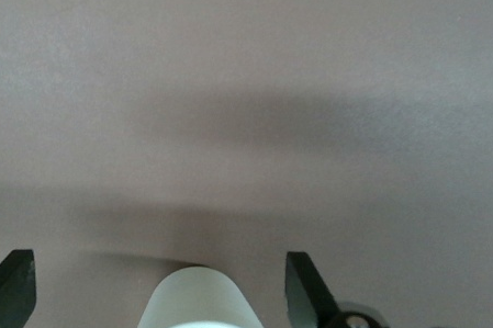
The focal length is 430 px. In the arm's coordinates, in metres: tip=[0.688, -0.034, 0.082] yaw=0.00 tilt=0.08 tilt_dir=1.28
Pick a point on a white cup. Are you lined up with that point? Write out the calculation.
White cup: pixel (199, 326)
Where the gripper would land: (166, 220)
Error right in the picture ≈ 0.015 m
Error up in the picture ≈ -0.023 m
Picture right, in the arm's axes = (cos(yaw), sin(yaw)) = (cos(0.00), sin(0.00)) = (1.000, 0.000)
Picture up, in the arm's axes = (-sin(yaw), cos(yaw)) = (0.000, 1.000)
Move = error right × picture right + error up × picture up = 0.015 × (1.000, 0.000) + (-0.023) × (0.000, 1.000) = (0.015, -0.023) m
Target = tip + move = (0.688, -0.034) + (0.015, -0.023) = (0.703, -0.057) m
Distance to move = √(0.015² + (-0.023)²) = 0.027 m
Lined up (within 0.02 m)? 0.027 ≥ 0.02, so no
